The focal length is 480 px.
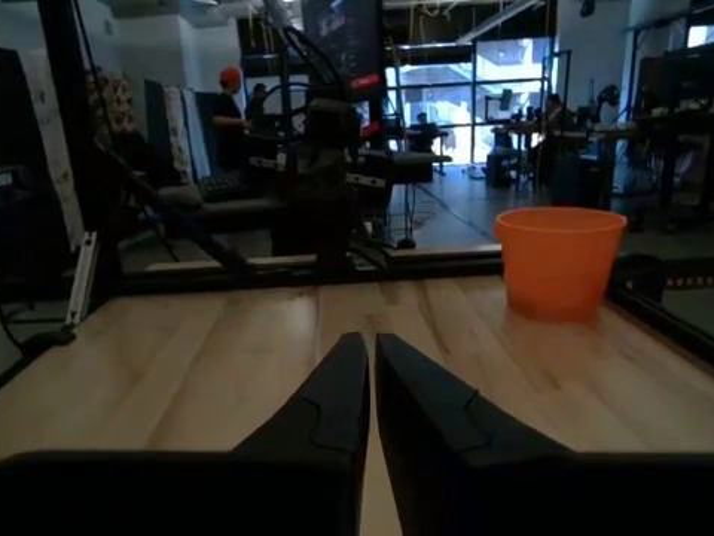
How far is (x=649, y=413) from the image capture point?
0.41 meters

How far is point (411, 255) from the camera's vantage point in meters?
0.83

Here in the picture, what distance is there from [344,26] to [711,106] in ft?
13.46

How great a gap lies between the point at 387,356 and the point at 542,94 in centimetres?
587.2

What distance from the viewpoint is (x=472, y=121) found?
17.465ft

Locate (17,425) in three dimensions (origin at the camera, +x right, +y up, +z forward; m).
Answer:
(-0.312, -0.144, 0.419)

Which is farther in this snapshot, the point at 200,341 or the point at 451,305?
the point at 451,305

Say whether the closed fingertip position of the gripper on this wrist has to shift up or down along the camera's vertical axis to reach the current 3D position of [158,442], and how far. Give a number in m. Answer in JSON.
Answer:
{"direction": "down", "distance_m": 0.127}

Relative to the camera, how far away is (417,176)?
1.25 meters

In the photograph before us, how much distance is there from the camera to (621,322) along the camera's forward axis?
23.27 inches

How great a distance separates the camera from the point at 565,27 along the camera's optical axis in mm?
5305

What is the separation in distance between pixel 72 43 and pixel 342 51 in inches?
30.25

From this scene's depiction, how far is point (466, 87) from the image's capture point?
5337 mm

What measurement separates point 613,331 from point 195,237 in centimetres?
57.9

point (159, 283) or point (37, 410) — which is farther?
point (159, 283)

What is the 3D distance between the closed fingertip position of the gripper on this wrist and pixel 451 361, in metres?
0.42

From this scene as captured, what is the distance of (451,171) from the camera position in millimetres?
5580

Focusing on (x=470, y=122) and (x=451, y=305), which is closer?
(x=451, y=305)

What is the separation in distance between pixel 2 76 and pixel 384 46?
2967mm

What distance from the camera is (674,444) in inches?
14.84

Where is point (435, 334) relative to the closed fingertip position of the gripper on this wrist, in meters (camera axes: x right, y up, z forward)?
(0.087, -0.059, 0.467)

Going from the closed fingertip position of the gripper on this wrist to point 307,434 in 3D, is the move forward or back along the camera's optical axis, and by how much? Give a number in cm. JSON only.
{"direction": "back", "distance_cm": 4.8}

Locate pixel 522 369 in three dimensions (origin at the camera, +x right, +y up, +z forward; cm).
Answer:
(16.4, -10.2, 49.0)

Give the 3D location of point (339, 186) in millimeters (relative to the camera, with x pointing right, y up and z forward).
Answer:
(-22, 97, 579)

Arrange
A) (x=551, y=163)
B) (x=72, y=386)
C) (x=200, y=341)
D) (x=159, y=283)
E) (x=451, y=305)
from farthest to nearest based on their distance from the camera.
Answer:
(x=551, y=163) → (x=159, y=283) → (x=451, y=305) → (x=200, y=341) → (x=72, y=386)

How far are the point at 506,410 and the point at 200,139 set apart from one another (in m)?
4.64

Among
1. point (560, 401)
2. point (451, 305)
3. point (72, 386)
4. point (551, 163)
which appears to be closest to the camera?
point (560, 401)
